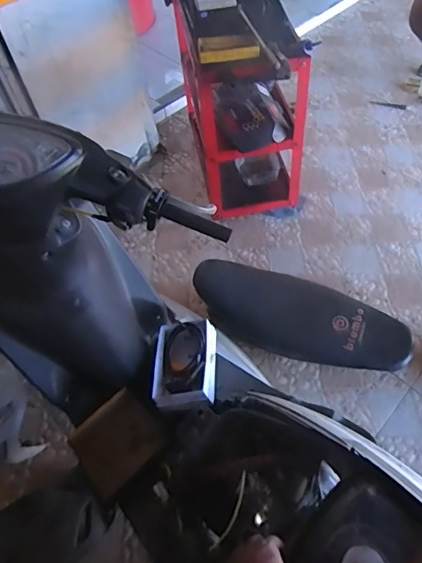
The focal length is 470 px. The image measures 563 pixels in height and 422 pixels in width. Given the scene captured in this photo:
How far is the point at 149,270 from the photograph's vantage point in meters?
1.91

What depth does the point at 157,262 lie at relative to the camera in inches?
74.62

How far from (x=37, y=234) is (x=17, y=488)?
917 mm

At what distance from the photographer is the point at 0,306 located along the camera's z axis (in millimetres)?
1035

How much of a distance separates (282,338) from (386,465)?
821 mm

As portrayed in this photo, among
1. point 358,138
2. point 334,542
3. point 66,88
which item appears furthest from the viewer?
point 358,138

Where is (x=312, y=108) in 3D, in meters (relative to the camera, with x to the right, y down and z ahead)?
(0.528, -0.896, 2.308)

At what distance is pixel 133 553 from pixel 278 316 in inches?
29.86

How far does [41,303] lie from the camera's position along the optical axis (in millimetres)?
1058

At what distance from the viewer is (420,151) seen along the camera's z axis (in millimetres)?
2121

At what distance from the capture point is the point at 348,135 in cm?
220.4

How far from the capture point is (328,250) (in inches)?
72.57

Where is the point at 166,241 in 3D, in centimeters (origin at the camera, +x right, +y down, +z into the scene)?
(-18.1, -17.6, 200.5)

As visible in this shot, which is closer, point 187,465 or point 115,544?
point 187,465

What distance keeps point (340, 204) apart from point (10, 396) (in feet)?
4.62

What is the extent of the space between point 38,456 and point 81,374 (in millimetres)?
409

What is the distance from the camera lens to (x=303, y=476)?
0.97 meters

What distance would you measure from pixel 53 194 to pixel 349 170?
1.64m

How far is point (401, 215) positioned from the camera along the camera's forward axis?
1.90 meters

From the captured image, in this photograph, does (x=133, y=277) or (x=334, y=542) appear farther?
(x=133, y=277)

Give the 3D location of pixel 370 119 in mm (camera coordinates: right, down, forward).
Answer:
(818, -831, 2262)

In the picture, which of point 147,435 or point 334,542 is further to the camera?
point 147,435

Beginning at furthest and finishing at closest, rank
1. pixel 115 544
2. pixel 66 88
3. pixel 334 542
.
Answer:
pixel 66 88, pixel 115 544, pixel 334 542
